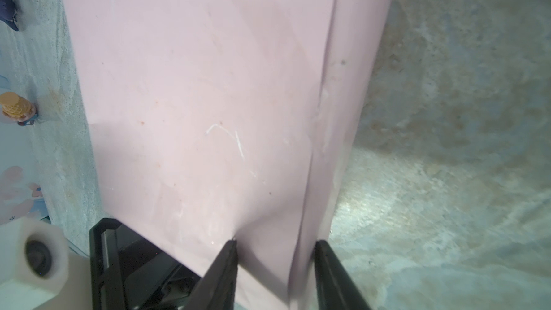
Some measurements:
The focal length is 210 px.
hand-frame displacement to the creased pale pink wrapping paper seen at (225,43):
0.020 meters to the left; 0.081 meters up; 0.016 meters forward.
